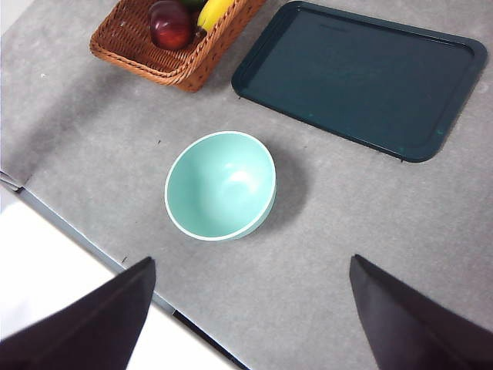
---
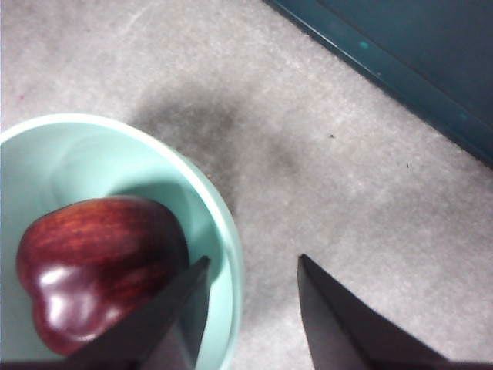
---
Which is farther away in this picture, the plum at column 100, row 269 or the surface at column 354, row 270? The surface at column 354, row 270.
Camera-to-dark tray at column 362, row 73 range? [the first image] 0.412 metres.
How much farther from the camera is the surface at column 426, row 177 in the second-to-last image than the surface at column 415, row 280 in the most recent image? 0.194 metres.
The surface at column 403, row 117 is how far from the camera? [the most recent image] 0.148 metres.
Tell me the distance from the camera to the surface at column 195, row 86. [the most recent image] 0.164 metres.
